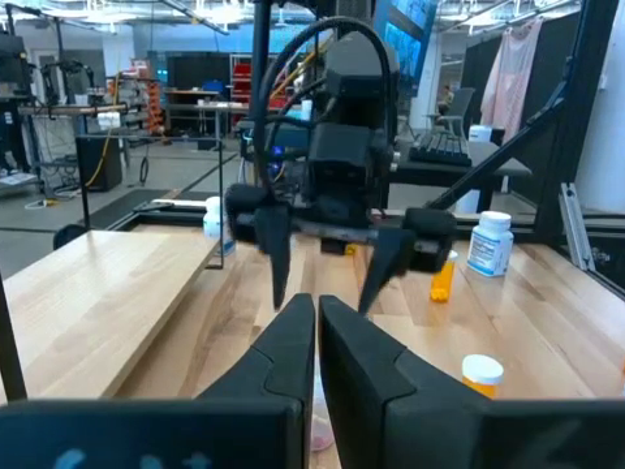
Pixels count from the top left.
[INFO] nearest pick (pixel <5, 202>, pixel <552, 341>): Pixel <552, 341>.
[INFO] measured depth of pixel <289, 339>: 7.8 centimetres.
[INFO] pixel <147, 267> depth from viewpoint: 46.3 centimetres.
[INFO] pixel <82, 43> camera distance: 368.5 centimetres.
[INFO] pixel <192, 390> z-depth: 35.4 centimetres.
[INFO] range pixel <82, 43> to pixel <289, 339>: 453.4 centimetres.
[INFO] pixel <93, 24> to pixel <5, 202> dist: 182.5 centimetres.
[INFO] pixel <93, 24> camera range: 365.9 centimetres.
